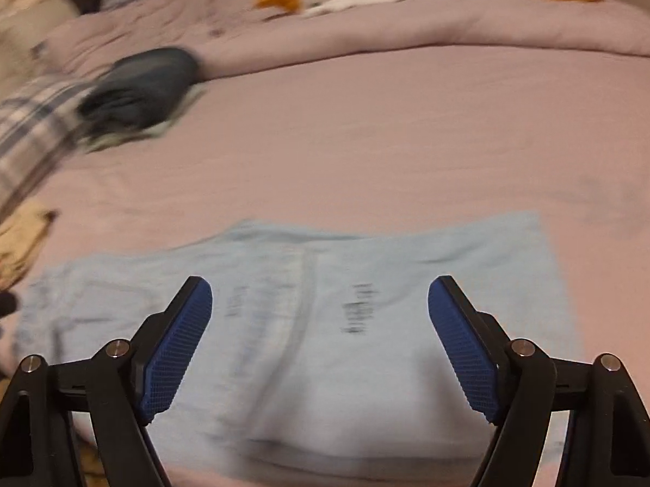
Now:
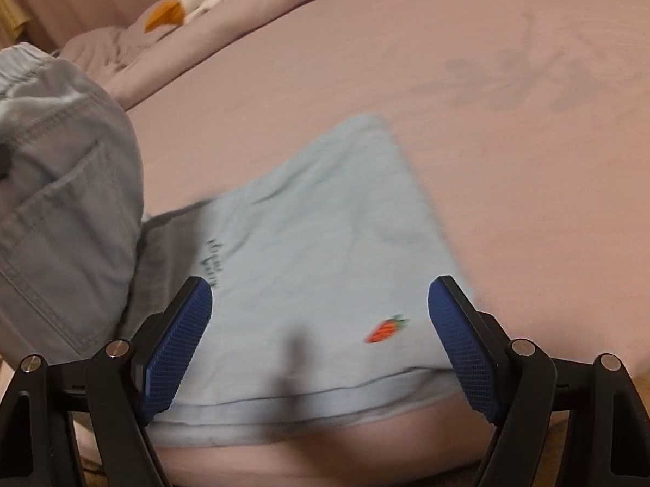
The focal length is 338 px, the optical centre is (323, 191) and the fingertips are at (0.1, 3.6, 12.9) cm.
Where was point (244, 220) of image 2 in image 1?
[405, 275]
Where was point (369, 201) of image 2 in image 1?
[531, 297]
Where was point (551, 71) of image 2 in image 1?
out of view
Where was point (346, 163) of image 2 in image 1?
[513, 255]
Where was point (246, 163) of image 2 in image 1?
[378, 204]
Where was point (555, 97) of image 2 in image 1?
out of view
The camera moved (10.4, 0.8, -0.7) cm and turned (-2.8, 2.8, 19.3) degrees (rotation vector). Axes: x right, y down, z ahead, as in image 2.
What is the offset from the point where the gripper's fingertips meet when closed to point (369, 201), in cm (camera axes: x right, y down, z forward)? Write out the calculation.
Match in image 1: (531, 297)
Lens distortion: too large to triangulate
Depth by eye ≈ 20.7 cm
Right of the camera = (x - centre x) × depth / focal length = (369 - 323) × 20.7 / 338 = 2.8 cm
Down from the camera = (y - centre y) × depth / focal length = (201 - 191) × 20.7 / 338 = 0.6 cm
From the fingertips = (right, down, depth) - fingertips = (2.8, 0.6, 20.7) - (0.1, 3.6, 12.9) = (2.7, -3.0, 7.8) cm
Is that point where the fingertips would close? no
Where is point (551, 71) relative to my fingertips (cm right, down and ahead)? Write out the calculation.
Match in image 1: out of view, so can't triangulate
Depth by eye ≈ 21.0 cm
Right of the camera ≈ 18.1 cm
Down from the camera ≈ -9.6 cm
From the fingertips = (right, down, depth) - fingertips = (18.1, -9.6, 21.0) - (0.1, 3.6, 12.9) = (18.0, -13.2, 8.1) cm
Is that point where the fingertips would close? no
